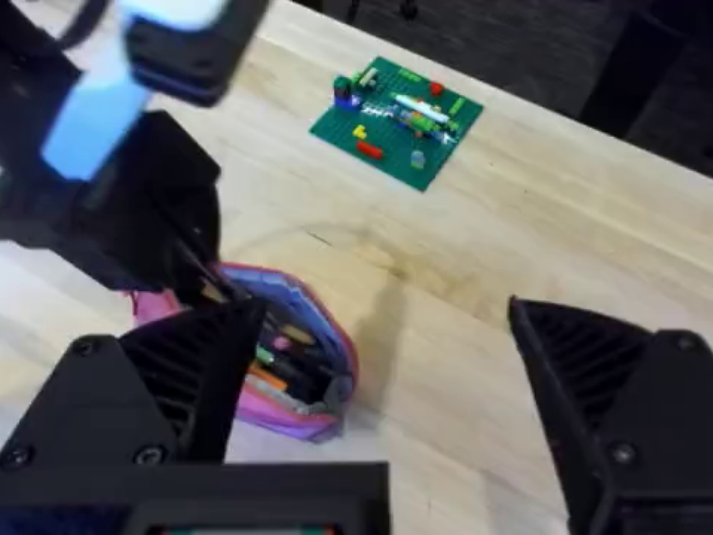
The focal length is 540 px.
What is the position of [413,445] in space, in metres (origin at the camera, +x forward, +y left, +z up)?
(0.494, -0.052, -0.161)

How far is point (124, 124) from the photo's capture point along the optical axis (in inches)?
7.85

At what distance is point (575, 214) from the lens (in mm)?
614

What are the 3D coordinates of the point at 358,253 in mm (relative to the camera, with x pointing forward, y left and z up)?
(584, -3, 15)

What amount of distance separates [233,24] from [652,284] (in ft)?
1.82

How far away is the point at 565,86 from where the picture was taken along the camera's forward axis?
1.94 metres

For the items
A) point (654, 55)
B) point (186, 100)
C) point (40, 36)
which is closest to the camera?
point (186, 100)

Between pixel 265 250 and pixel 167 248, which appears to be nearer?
pixel 167 248

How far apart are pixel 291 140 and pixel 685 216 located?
472mm

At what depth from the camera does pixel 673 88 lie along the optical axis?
1.93 meters

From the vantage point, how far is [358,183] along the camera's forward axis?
2.058 feet

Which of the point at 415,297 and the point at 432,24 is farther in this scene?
the point at 432,24

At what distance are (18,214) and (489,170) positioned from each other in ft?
1.66

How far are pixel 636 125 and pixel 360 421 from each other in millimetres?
1776

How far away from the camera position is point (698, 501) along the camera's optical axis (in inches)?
3.87

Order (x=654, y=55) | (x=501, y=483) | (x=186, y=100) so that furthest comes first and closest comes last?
(x=654, y=55)
(x=501, y=483)
(x=186, y=100)

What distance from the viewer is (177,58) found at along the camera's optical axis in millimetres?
149

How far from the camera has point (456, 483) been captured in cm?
47.9

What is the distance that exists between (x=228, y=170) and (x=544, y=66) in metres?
1.73

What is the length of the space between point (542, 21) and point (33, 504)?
239.1 cm

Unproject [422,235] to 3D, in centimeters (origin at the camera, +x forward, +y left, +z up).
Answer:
(59.6, -7.3, 3.5)

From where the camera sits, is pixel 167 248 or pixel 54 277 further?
pixel 54 277

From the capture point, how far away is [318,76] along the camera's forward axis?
2.318 feet
